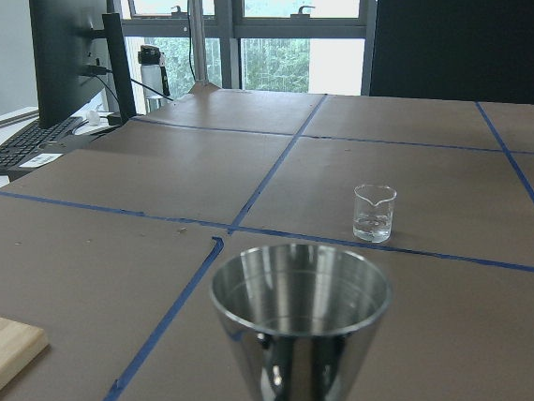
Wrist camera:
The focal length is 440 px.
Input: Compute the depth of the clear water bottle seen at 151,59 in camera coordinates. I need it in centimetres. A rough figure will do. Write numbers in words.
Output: one hundred twenty-three centimetres
